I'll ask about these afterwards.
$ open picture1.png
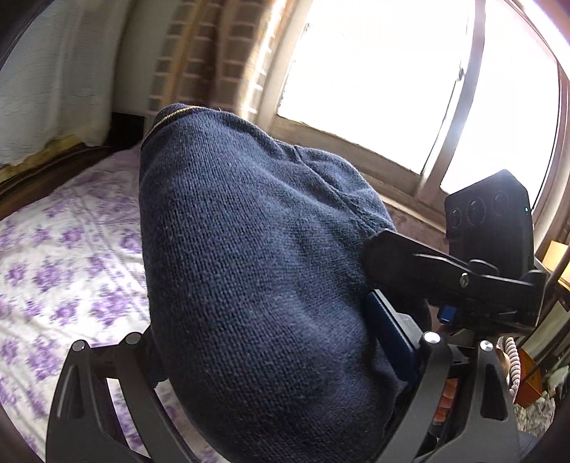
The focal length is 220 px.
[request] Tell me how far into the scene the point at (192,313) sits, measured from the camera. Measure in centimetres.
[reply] 6.1 cm
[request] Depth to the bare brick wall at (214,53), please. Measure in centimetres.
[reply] 33.1 cm
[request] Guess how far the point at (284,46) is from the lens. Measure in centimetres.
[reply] 46.1 cm
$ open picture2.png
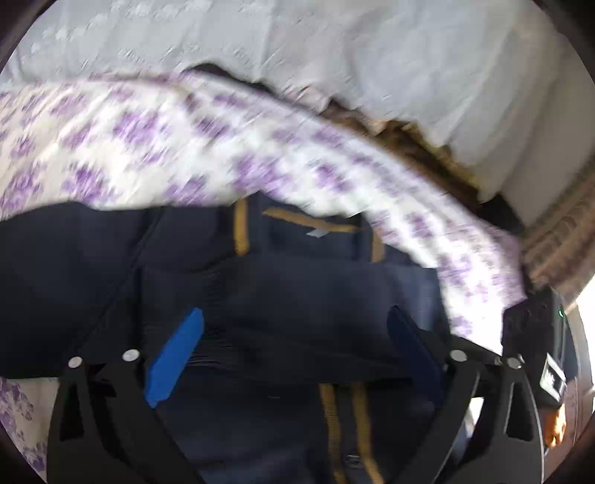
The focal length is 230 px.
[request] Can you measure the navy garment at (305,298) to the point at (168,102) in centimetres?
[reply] 29.8 cm
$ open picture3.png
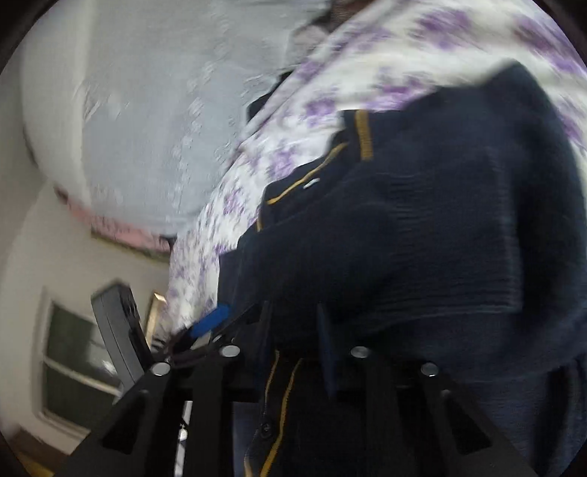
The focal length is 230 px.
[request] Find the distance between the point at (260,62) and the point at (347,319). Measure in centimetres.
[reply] 49.3 cm
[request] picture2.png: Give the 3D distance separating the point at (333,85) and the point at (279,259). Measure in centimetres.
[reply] 39.5 cm
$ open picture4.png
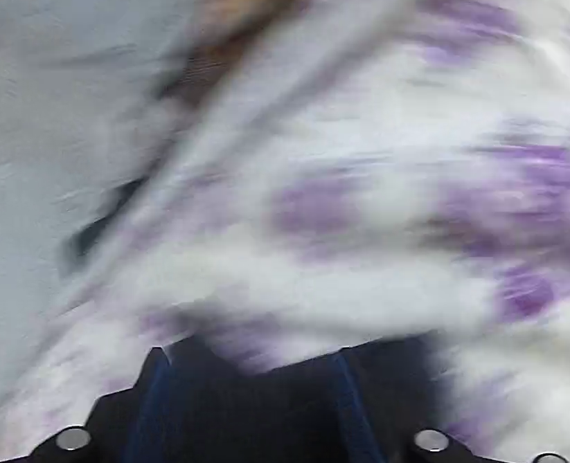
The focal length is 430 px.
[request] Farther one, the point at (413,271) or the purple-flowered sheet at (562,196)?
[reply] the point at (413,271)
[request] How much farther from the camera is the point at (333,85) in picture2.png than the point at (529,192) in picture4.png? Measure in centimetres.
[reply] 26.3 cm
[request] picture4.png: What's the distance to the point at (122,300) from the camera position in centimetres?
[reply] 32.3 cm
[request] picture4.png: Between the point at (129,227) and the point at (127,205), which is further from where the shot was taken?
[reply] the point at (127,205)
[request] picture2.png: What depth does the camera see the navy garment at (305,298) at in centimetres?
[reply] 17.2 cm
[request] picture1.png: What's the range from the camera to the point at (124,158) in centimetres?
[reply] 45.4 cm
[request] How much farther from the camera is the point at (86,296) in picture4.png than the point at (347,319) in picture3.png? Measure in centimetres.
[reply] 29.8 cm
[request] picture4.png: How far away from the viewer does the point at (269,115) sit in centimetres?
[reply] 21.5 cm
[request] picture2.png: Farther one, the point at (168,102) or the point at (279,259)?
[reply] the point at (168,102)
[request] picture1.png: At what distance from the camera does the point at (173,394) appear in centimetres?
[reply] 19.6 cm
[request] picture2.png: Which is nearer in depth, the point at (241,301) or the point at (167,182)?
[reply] the point at (241,301)
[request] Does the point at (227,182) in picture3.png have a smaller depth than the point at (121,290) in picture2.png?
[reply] no
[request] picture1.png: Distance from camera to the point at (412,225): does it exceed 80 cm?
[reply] no
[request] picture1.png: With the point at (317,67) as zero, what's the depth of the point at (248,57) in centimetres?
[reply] -19.5 cm
